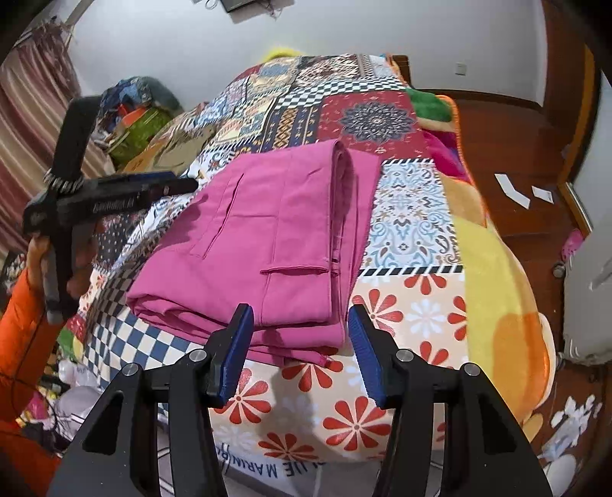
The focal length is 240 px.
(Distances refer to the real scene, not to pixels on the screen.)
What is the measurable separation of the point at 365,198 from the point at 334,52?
1560mm

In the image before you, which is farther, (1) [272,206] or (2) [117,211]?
(1) [272,206]

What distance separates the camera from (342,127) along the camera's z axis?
0.322 meters

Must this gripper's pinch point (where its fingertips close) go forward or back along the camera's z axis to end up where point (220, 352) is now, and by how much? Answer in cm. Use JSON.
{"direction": "back", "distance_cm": 5.1}

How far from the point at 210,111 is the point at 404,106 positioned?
2.116ft

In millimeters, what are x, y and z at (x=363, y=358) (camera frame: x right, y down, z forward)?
(26, 43, 87)

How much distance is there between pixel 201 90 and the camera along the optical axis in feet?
4.526

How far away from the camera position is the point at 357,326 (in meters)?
0.098

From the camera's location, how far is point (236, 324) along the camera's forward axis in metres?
0.098

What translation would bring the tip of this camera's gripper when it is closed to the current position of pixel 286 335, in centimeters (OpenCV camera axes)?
(-0.9, 1.5, 1.3)

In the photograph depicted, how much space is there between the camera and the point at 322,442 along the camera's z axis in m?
0.113

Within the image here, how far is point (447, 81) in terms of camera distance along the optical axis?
1.106 meters

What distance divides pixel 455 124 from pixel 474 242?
0.299 metres

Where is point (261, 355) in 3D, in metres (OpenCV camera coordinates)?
(-0.025, 0.067, 0.144)

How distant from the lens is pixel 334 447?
0.360 ft

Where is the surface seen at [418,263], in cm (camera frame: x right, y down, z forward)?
(9.4, 0.8, 17.0)

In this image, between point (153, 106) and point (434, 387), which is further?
point (153, 106)

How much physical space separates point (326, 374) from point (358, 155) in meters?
0.232

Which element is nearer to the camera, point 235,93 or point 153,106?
point 235,93

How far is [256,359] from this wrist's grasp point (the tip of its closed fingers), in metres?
0.046

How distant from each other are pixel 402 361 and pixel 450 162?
0.349 m

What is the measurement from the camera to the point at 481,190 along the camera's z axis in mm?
793

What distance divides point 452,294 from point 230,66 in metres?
1.831

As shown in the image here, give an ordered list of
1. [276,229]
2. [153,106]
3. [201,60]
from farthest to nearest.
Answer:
[153,106]
[201,60]
[276,229]

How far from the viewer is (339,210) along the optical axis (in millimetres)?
202

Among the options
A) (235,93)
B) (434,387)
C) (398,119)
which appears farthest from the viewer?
(235,93)

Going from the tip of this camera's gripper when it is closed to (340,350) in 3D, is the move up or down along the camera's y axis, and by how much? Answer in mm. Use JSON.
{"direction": "down", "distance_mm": 28}
